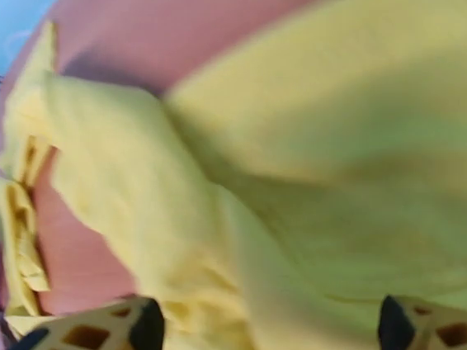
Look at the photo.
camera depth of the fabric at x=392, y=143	13.9 centimeters
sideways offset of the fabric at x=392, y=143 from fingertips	4.7 centimeters right
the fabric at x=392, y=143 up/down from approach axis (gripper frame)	2.1 centimeters up
